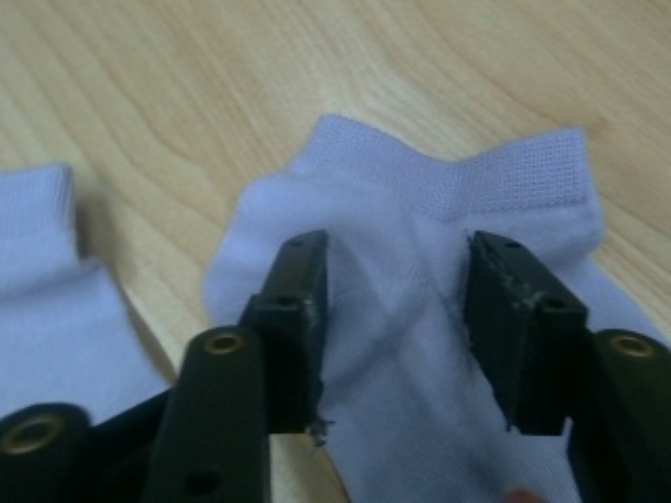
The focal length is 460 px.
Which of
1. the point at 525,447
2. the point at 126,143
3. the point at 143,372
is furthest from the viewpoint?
the point at 126,143

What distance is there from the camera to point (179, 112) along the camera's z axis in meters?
0.132

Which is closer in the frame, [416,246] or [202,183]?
[416,246]

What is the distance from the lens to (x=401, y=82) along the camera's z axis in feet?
0.431

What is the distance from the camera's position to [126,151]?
12.8cm

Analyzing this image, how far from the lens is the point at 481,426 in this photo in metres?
0.086

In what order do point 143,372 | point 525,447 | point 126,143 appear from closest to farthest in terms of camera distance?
point 525,447 → point 143,372 → point 126,143

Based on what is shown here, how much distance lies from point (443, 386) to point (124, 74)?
0.408ft

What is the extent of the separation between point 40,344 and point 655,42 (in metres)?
0.188

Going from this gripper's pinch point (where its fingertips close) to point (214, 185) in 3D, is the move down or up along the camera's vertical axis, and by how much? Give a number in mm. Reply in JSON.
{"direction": "up", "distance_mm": 24}

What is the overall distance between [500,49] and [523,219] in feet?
0.213

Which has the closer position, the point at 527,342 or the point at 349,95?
the point at 527,342

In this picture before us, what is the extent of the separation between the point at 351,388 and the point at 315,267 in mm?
26

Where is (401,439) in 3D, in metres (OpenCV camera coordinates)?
(0.013, 0.036, 0.086)

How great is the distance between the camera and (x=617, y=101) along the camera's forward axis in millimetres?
126

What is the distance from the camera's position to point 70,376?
108 mm

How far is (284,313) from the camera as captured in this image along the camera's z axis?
2.80 inches

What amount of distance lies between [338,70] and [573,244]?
3.21 inches

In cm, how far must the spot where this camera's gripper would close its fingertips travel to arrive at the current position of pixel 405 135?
4.2

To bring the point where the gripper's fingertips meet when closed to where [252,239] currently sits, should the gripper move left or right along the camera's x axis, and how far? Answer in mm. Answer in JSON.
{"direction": "left", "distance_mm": 31}

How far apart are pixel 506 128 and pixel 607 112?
3.0cm

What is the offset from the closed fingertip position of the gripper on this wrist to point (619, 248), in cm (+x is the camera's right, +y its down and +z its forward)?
(5.9, -0.7, 0.1)

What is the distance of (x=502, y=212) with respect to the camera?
0.324 feet

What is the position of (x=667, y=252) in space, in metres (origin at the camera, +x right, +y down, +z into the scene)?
(0.085, 0.000, 0.112)

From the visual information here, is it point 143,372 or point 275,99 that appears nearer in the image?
point 143,372

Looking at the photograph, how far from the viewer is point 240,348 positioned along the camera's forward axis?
6.8 centimetres

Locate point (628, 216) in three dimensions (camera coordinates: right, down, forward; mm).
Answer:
(77, -9, 116)
